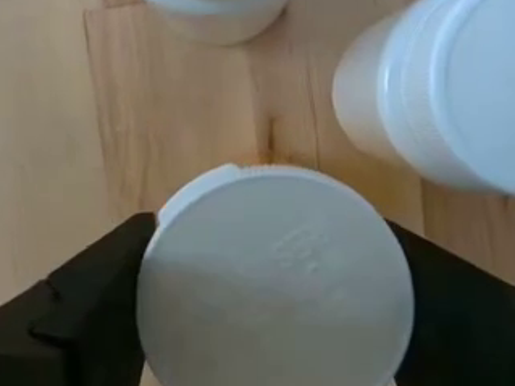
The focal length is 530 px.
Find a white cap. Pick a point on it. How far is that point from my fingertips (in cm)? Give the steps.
Where the fingertips would meet: at (270, 246), depth ≈ 11.0 cm
White cap: at (276, 304), depth ≈ 8.4 cm
Ahead = object depth - fingertip depth = 8.4 - 11.0 = -2.6 cm
Right of the fingertips ≈ -0.1 cm
Down from the fingertips ≈ 0.5 cm
Total distance = sqrt(ahead^2 + right^2 + down^2) = sqrt((-2.6)^2 + (-0.1)^2 + 0.5^2) = 2.6 cm
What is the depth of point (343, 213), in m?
0.083
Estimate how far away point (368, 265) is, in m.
0.084
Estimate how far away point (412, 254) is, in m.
0.088
